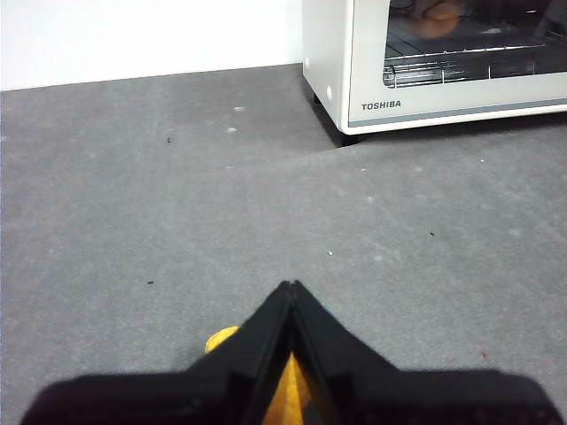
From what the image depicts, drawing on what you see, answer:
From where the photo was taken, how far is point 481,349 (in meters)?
0.236

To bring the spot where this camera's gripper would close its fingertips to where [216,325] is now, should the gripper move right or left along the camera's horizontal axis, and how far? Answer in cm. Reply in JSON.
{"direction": "left", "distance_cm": 4.8}

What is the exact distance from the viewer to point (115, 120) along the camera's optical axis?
1.760ft

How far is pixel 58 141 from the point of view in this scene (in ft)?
1.608

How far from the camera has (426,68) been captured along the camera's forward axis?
0.395 m

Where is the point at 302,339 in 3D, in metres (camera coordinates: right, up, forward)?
(0.003, -0.030, 0.097)

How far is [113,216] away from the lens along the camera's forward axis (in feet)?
1.171

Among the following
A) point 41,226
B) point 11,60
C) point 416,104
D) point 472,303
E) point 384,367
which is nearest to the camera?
point 384,367

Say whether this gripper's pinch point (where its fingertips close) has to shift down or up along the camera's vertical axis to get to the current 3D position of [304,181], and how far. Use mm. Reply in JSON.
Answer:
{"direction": "up", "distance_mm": 61}

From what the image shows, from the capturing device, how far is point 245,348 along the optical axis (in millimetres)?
87

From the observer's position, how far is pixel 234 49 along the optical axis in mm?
698

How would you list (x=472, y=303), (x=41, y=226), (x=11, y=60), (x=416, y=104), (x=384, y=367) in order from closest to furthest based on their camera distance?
(x=384, y=367) < (x=472, y=303) < (x=41, y=226) < (x=416, y=104) < (x=11, y=60)

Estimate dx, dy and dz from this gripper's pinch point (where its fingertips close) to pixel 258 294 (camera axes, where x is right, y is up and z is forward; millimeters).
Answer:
(-23, -26, 154)

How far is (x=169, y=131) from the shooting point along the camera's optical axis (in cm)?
50.3

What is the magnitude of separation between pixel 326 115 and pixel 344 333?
0.458 meters

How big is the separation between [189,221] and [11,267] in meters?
0.136

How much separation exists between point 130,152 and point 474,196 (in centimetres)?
36.3

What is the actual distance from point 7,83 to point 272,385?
0.773m

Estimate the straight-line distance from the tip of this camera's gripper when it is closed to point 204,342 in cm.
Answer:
14.3

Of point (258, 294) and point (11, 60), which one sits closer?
point (258, 294)

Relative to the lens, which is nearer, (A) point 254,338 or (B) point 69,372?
(A) point 254,338

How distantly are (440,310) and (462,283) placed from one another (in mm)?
31

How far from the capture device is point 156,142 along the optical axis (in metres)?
0.478

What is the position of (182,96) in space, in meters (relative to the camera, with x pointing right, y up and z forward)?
(-0.160, 0.173, 0.601)

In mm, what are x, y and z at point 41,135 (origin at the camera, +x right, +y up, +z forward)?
(-312, 98, 507)

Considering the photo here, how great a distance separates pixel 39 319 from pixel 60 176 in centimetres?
20.1
